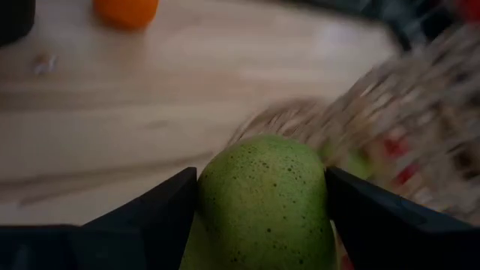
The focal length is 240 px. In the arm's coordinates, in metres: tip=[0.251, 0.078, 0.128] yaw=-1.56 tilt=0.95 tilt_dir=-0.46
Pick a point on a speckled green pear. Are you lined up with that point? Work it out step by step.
Speckled green pear: at (262, 202)
Spot straight below the gripper: (264, 179)
Error right in the image ≈ -0.014 m
Error up in the image ≈ -0.015 m
Image right, in the arm's axes = (cos(yaw), sin(yaw)) = (cos(-1.56), sin(-1.56)) = (0.011, -1.000)
Image up, in the arm's axes = (-sin(yaw), cos(yaw)) = (1.000, 0.011)
Move = error right × image right + error up × image up = -0.014 × (0.011, -1.000) + (-0.015) × (1.000, 0.011) = (-0.015, 0.014) m
New position = tip + move = (0.251, 0.078) + (-0.015, 0.014) = (0.236, 0.092) m
Length of the move = √((-0.015)² + 0.014²) = 0.021 m
Lined up (within 0.02 m)? 0.021 ≥ 0.02, so no
